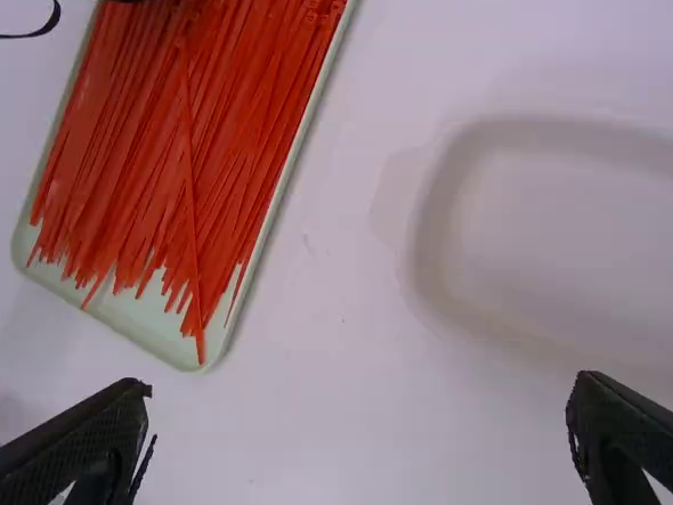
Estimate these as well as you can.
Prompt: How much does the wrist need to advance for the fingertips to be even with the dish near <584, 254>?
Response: That'd be 16.4 centimeters.

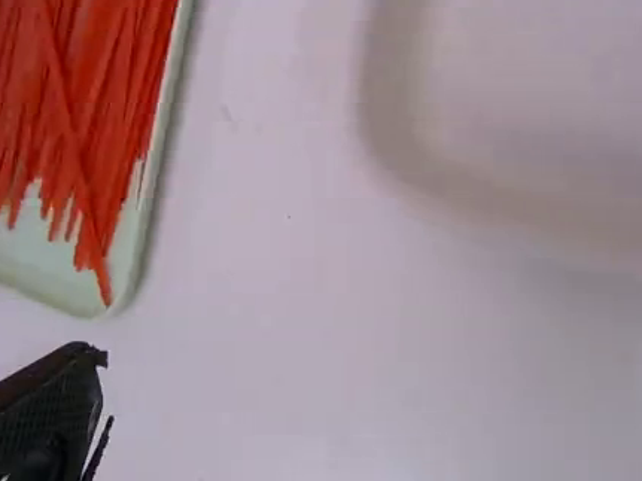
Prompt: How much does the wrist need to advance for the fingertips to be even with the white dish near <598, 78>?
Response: That'd be 16.2 centimeters.

